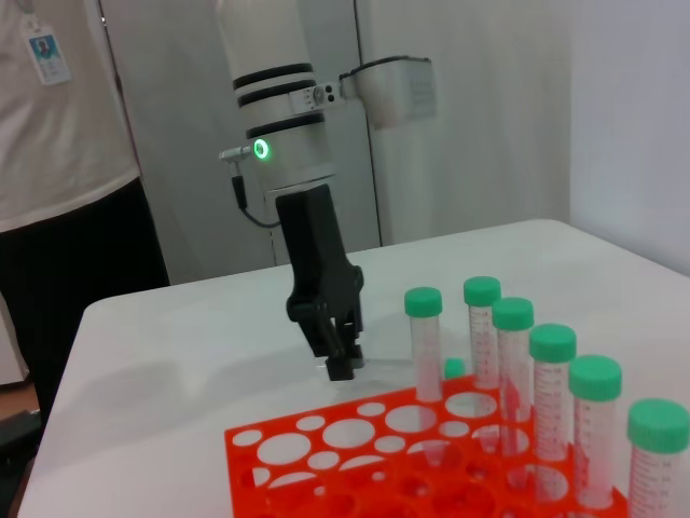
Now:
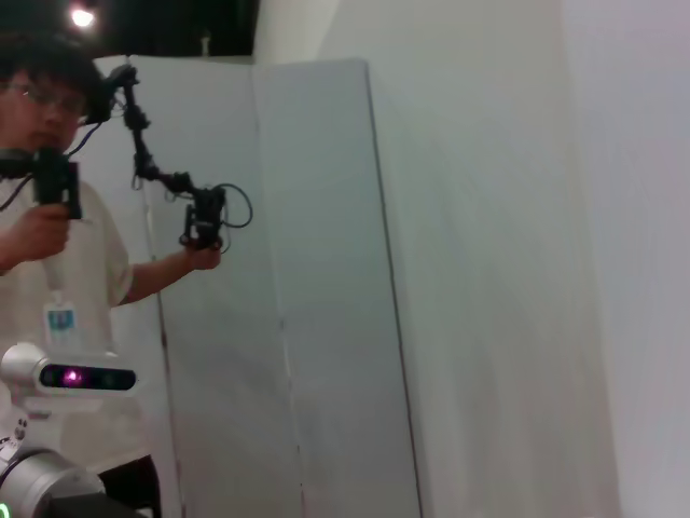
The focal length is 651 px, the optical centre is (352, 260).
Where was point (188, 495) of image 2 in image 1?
[164, 233]
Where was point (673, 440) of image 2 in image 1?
[627, 138]
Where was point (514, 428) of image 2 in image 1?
[475, 159]
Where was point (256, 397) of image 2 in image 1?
[221, 141]
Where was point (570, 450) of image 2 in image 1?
[526, 173]
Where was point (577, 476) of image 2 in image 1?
[530, 196]
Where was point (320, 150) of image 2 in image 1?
out of view
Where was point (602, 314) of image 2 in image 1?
[576, 21]
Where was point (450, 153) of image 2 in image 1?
out of view
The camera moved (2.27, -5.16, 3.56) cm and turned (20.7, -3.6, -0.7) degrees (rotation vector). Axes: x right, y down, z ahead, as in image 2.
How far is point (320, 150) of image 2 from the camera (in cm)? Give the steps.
Match in image 1: out of view, so can't triangulate
Depth by eye ~ 219.1 cm
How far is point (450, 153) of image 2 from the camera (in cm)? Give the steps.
Match in image 1: out of view, so can't triangulate
Depth by eye ~ 161.2 cm
